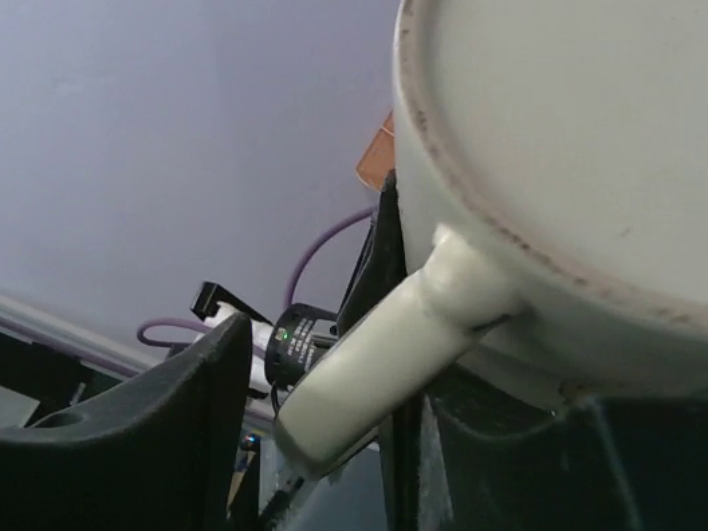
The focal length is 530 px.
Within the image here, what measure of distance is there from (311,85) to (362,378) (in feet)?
2.516

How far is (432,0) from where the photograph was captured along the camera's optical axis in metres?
0.099

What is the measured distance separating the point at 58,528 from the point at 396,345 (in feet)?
0.196

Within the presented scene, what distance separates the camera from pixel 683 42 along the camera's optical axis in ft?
0.316

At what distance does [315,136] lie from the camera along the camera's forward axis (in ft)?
2.733

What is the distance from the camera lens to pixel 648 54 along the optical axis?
9.6 centimetres

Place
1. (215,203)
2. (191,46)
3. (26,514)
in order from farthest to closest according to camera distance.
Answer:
(215,203) → (191,46) → (26,514)

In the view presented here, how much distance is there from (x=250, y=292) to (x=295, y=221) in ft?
0.491

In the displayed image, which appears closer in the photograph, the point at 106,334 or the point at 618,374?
the point at 618,374

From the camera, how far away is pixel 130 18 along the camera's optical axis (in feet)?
2.427

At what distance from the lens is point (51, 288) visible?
862 mm

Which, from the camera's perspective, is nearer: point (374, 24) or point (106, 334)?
point (374, 24)

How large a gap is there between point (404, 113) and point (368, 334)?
0.042 meters

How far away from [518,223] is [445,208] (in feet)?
0.042

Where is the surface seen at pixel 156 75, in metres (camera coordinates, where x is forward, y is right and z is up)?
(0.770, -0.294, 0.282)

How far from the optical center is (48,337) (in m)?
0.857

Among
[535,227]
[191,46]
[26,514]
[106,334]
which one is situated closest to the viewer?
[26,514]

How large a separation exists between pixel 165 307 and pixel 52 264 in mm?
192

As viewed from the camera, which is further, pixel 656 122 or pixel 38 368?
pixel 38 368

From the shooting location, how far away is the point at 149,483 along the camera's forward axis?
7.9 centimetres

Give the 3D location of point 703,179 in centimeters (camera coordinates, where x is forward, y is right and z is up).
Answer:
(8.7, 5.7, 1.4)

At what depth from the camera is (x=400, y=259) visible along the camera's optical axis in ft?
0.567

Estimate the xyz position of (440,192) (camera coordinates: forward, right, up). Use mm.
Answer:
(92, 15, 13)
